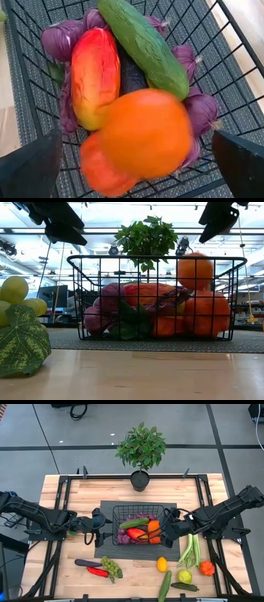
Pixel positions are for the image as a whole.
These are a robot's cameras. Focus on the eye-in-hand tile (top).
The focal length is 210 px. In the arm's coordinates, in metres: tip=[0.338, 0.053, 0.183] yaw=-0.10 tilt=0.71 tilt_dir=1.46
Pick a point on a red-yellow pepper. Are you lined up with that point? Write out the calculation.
Red-yellow pepper: at (93, 74)
Where the gripper would land if lowered vertically: (132, 152)
Gap right in the picture: about -0.041 m
Gap up in the picture: about 0.086 m
Picture right, in the arm's axes = (cos(yaw), sin(yaw)) = (cos(-0.10), sin(-0.10)) = (0.995, -0.100)
Picture up, in the arm's axes = (-sin(yaw), cos(yaw)) = (0.100, 0.995)
Move = gap right * picture right + gap up * picture up = -0.041 * (0.995, -0.100) + 0.086 * (0.100, 0.995) = (-0.032, 0.090) m
Target = tip + move = (0.338, 0.053) + (-0.032, 0.090) = (0.306, 0.143) m
Length of the move = sqrt((-0.032)^2 + 0.090^2) = 0.096 m
Lined up (within 0.02 m)? 0.096 >= 0.02, so no
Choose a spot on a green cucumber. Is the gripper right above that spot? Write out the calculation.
Green cucumber: at (141, 38)
Where the gripper would land if lowered vertically: (132, 152)
Gap right in the picture: about 0.011 m
Gap up in the picture: about 0.119 m
Picture right, in the arm's axes = (cos(yaw), sin(yaw)) = (cos(-0.10), sin(-0.10)) = (0.995, -0.100)
Picture up, in the arm's axes = (-sin(yaw), cos(yaw)) = (0.100, 0.995)
Move = gap right * picture right + gap up * picture up = 0.011 * (0.995, -0.100) + 0.119 * (0.100, 0.995) = (0.023, 0.117) m
Target = tip + move = (0.338, 0.053) + (0.023, 0.117) = (0.361, 0.170) m
Length of the move = sqrt(0.023^2 + 0.117^2) = 0.119 m
Lined up (within 0.02 m)? 0.119 >= 0.02, so no
